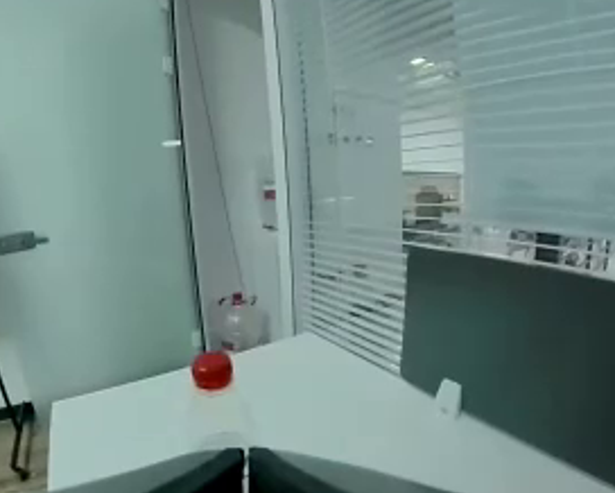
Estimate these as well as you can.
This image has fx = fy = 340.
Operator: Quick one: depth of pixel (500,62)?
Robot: roughly 45.5 centimeters
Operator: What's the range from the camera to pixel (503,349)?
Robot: roughly 43.8 centimeters
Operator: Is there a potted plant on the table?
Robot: No, there's no potted plant on the table.
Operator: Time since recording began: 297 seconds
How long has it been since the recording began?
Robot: It has been 297 seconds since the recording began.
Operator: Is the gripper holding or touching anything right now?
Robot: No, the gripper doesn't appear to be holding or touching anything.
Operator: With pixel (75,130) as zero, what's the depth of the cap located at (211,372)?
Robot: roughly -102.2 centimeters
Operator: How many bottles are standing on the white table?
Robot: Just one.
